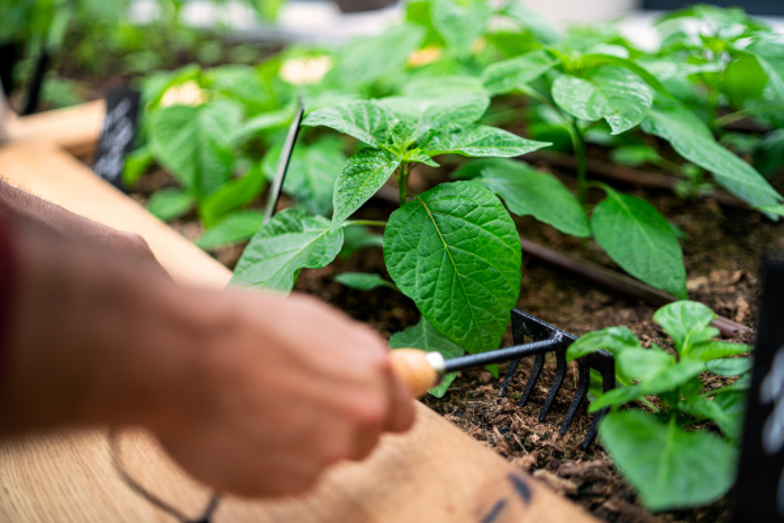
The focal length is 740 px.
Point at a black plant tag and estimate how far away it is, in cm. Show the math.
Location: (116, 134)
Edges: (109, 182), (126, 86)
Size in the image = √((126 - 109)² + (182 - 86)²) = 97 px
Actual size ≈ 11.5 cm
Depth = focal length × actual size / size in the image = 740 × 11.5 / 97 = 87.7 cm
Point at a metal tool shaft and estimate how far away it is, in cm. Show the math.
Location: (502, 354)
Edges: (437, 369), (565, 340)
Size in the image = √((565 - 437)² + (369 - 340)²) = 131 px
Actual size ≈ 7.4 cm
Depth = focal length × actual size / size in the image = 740 × 7.4 / 131 = 41.8 cm
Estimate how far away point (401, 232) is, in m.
0.49
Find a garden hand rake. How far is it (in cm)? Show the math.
Location: (537, 345)
Edges: (391, 356), (613, 374)
Size in the image = √((613 - 391)² + (374 - 356)²) = 223 px
Actual size ≈ 13.1 cm
Depth = focal length × actual size / size in the image = 740 × 13.1 / 223 = 43.5 cm
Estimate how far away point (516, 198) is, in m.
0.55
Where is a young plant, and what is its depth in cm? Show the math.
Location: (424, 228)
Edges: (303, 123), (518, 288)
Size in the image = √((518 - 303)² + (288 - 123)²) = 271 px
Actual size ≈ 17.9 cm
Depth = focal length × actual size / size in the image = 740 × 17.9 / 271 = 48.9 cm
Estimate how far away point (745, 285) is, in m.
0.60
